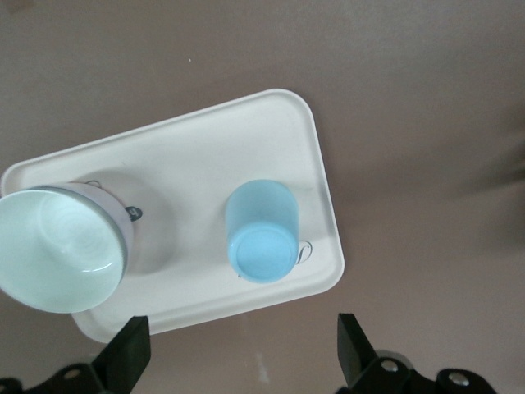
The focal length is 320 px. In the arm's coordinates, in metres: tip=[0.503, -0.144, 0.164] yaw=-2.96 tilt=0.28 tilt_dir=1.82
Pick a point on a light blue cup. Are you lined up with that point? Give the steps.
Light blue cup: at (261, 207)
Going straight down, the gripper lands at: (249, 241)
Offset right in the image ≈ 0.010 m
Offset up in the image ≈ 0.015 m
Image right, in the arm's axes = (cos(yaw), sin(yaw)) = (cos(-2.96), sin(-2.96)) = (-0.984, -0.181)
Image up, in the arm's axes = (-sin(yaw), cos(yaw)) = (0.181, -0.984)
Move = offset right × image right + offset up × image up = 0.010 × (-0.984, -0.181) + 0.015 × (0.181, -0.984) = (-0.007, -0.017) m
Goal = tip + move = (0.503, -0.144) + (-0.007, -0.017) = (0.496, -0.161) m
Distance to move = √((-0.007)² + (-0.017)²) = 0.018 m
Lined up (within 0.02 m)? 0.018 < 0.02, so yes
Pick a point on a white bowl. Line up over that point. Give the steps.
White bowl: at (66, 233)
Going straight down, the gripper lands at: (249, 241)
Offset right in the image ≈ -0.183 m
Offset up in the image ≈ -0.021 m (measured parallel to the ground, though from here the point appears above the landing spot)
Image right, in the arm's axes = (cos(yaw), sin(yaw)) = (cos(-2.96), sin(-2.96)) = (-0.984, -0.181)
Image up, in the arm's axes = (-sin(yaw), cos(yaw)) = (0.181, -0.984)
Move = offset right × image right + offset up × image up = -0.183 × (-0.984, -0.181) + (-0.021) × (0.181, -0.984) = (0.176, 0.054) m
Goal = tip + move = (0.503, -0.144) + (0.176, 0.054) = (0.679, -0.090) m
Distance to move = √(0.176² + 0.054²) = 0.184 m
Lined up before moving (within 0.02 m)? 0.184 ≥ 0.02, so no
